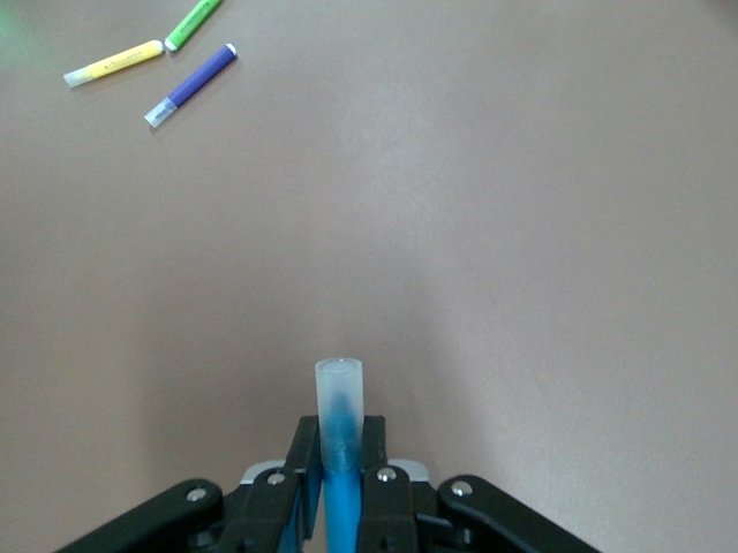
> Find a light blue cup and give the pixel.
I can't spot any light blue cup.
